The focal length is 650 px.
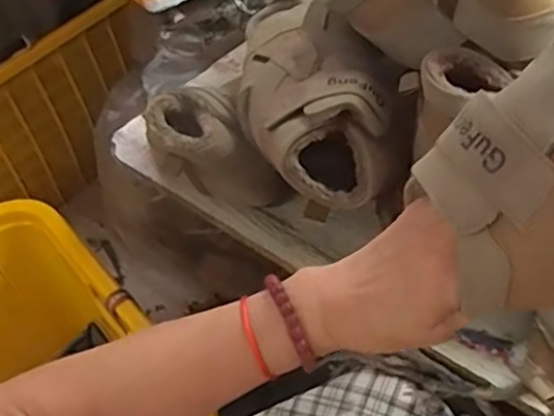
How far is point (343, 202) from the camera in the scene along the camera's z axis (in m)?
0.571

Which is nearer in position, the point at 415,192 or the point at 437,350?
the point at 415,192

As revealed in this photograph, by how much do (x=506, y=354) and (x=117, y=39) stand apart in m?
1.253

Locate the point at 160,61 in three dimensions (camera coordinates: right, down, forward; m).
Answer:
(-0.177, -0.231, 1.058)

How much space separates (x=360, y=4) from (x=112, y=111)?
2.329 feet

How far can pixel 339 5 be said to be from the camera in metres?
0.589

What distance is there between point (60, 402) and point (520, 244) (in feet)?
0.865

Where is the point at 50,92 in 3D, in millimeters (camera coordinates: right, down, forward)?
(-467, -245, 1459)

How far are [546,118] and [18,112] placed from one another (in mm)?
1253

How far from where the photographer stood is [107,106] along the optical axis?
1.194 meters

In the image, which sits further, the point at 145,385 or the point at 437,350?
the point at 437,350

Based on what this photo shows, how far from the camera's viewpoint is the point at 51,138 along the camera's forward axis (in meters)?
1.503

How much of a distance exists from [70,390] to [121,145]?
0.470 m

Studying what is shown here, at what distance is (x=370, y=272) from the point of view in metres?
0.378

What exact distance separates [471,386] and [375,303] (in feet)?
0.777

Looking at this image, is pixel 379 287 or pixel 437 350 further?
pixel 437 350

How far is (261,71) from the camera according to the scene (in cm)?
67.3

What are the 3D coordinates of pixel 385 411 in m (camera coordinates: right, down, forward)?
(0.098, 0.179, 0.568)

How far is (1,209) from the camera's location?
100.2cm

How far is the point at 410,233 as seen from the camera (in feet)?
1.223

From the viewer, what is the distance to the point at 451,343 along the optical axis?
58.4 cm
